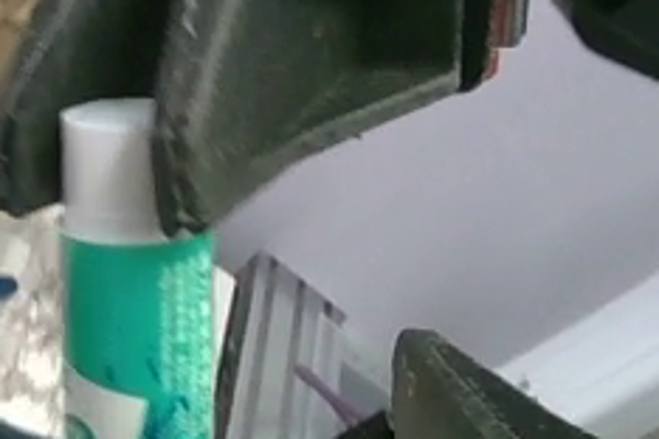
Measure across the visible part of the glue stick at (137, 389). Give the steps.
True size: about 1.8 cm
Endpoints: (65, 390), (211, 388)
Apparent size = sqrt((211 - 65)^2 + (390 - 388)^2) = 146 px
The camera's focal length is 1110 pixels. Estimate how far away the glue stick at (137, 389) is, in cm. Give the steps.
Distance from the camera = focal length * true size / apparent size = 1110 * 1.8 / 146 = 13.7 cm
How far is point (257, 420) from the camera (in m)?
0.74
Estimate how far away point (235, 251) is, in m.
0.88
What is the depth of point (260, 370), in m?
0.78
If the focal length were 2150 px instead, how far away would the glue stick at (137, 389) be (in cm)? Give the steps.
Distance from the camera = focal length * true size / apparent size = 2150 * 1.8 / 146 = 26.5 cm
